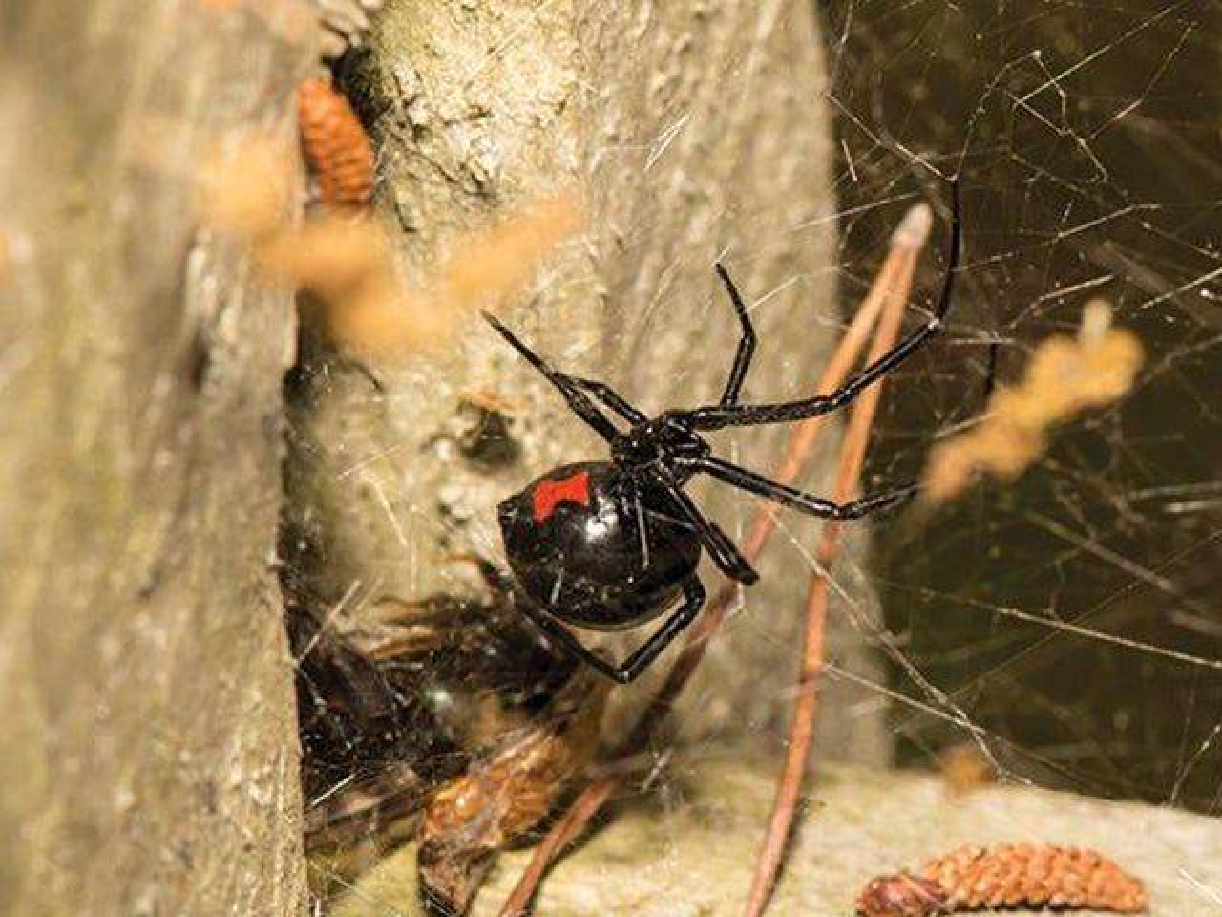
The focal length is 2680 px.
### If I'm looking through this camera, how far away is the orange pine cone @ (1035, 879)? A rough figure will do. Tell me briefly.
It's 13 centimetres away.

